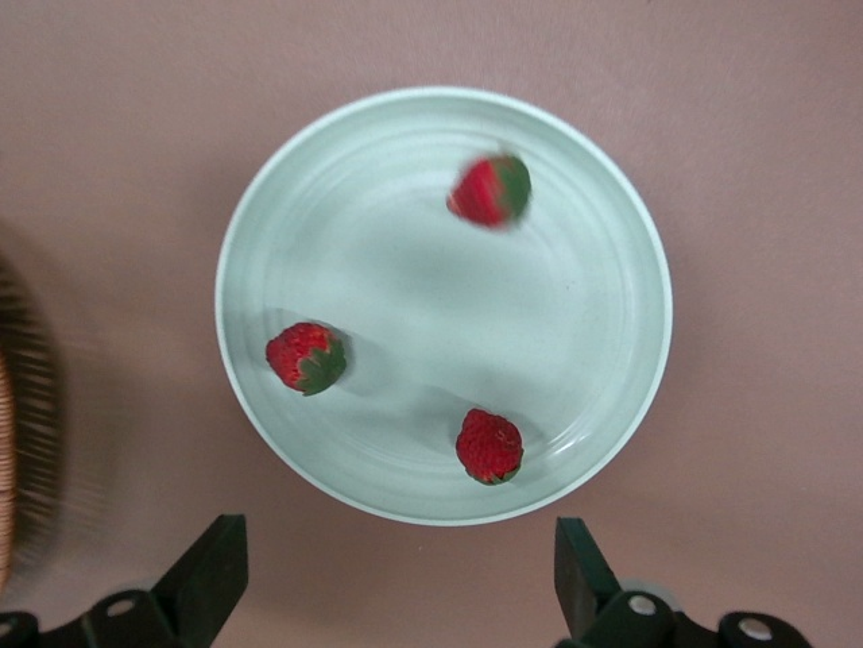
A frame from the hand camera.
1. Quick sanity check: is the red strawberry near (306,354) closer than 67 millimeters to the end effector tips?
Nope.
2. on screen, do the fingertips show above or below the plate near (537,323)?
In the image, the fingertips are below the plate near (537,323).
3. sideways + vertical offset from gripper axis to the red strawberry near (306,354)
The in-plane displacement from the gripper axis to the red strawberry near (306,354) amounts to 48 millimeters left and 45 millimeters up.
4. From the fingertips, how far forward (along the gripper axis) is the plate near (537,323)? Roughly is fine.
Roughly 89 millimeters ahead of the tips.
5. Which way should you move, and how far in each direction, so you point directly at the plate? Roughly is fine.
Move 58 millimeters right and 58 millimeters up to align with the plate.
